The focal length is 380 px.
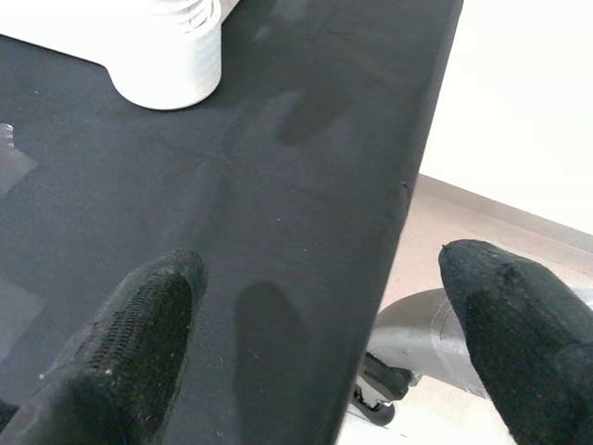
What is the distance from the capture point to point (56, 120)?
205mm

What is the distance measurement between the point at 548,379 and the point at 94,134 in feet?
0.724

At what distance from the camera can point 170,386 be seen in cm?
7.5

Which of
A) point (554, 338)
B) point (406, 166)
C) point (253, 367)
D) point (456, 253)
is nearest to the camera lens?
point (554, 338)

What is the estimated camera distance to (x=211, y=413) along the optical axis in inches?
5.89

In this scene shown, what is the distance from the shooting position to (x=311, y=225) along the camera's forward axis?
7.50 inches

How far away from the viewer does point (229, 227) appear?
0.609ft

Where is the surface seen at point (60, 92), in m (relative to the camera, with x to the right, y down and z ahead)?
(-0.137, -0.076, 0.215)

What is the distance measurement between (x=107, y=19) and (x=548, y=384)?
0.198 metres

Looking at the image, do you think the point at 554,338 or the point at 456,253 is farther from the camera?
the point at 456,253

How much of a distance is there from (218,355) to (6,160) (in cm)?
14.5

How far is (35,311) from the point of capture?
6.30 inches

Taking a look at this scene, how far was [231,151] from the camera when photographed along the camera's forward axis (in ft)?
0.676

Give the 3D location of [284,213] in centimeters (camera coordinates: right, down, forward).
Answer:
(-0.8, -0.6, 19.2)

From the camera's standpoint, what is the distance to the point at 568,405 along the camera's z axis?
2.32 inches

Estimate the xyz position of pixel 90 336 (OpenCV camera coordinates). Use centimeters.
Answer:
(-3.6, 1.9, 6.5)

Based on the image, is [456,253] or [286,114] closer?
[456,253]

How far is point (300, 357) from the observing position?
0.528 ft

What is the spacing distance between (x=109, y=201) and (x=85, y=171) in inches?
0.94

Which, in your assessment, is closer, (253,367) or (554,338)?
(554,338)

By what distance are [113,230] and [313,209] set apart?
9.7cm

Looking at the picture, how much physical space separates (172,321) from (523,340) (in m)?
0.066

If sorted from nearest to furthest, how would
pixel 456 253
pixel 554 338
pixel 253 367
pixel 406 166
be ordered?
1. pixel 554 338
2. pixel 456 253
3. pixel 253 367
4. pixel 406 166
